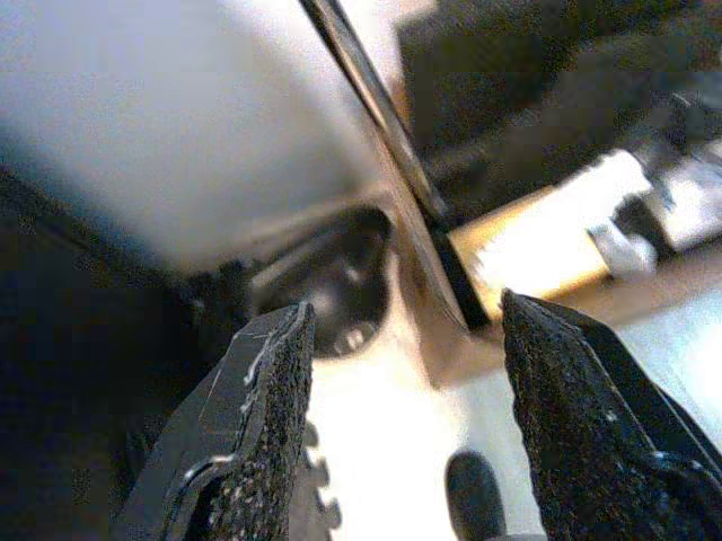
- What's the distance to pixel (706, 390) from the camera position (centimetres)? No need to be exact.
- 63 centimetres
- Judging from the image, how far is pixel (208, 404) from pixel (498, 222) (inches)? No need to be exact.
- 12 inches
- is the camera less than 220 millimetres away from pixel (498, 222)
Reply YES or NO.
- NO
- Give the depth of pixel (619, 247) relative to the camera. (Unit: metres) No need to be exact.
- 0.31 metres
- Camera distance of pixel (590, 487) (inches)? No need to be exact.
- 3 inches
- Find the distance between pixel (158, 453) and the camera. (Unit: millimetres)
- 62 millimetres
